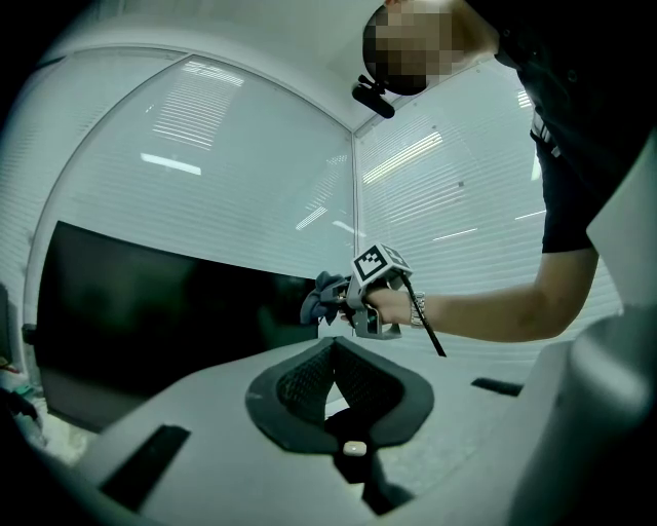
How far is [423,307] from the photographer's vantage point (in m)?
0.212

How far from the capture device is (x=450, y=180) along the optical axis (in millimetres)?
467

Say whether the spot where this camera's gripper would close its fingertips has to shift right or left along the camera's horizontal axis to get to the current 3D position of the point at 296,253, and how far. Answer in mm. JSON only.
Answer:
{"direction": "left", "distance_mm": 131}

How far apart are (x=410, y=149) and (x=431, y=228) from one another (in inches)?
17.89

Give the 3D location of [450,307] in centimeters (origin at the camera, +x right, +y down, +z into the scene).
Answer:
(17.7, 6.9, 18.7)

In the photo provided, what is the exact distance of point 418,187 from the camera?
0.575m

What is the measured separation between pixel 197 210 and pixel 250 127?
0.457 m

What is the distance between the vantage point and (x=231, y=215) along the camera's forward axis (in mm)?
443

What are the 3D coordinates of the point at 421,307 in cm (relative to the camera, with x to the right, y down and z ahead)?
(14.2, 7.3, 21.3)

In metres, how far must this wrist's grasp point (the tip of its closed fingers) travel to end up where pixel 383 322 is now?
0.178

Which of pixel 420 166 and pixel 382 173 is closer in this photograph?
pixel 420 166

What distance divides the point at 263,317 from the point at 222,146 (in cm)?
62.7

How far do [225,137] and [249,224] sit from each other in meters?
0.393

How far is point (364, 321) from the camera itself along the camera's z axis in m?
0.257

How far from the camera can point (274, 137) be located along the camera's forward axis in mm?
586

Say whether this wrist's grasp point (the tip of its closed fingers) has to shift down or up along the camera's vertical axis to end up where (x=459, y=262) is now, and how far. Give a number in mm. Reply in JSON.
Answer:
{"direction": "up", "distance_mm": 46}

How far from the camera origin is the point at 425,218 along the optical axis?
1.756 feet

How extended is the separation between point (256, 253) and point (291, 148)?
0.539 meters

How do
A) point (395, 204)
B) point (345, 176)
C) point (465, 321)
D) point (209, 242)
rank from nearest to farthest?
point (465, 321) → point (209, 242) → point (395, 204) → point (345, 176)

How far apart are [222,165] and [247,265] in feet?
1.222

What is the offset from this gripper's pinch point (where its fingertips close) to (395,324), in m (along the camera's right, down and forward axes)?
(0.118, 0.068, 0.157)

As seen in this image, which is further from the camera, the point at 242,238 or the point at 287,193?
the point at 287,193

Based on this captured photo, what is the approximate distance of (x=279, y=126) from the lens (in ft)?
2.010

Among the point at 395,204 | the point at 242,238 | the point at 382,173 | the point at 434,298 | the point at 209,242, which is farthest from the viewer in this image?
the point at 382,173

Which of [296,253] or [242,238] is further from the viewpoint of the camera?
[296,253]

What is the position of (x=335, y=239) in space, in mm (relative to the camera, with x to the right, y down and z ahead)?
(27, -94, 704)

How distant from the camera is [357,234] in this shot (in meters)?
0.786
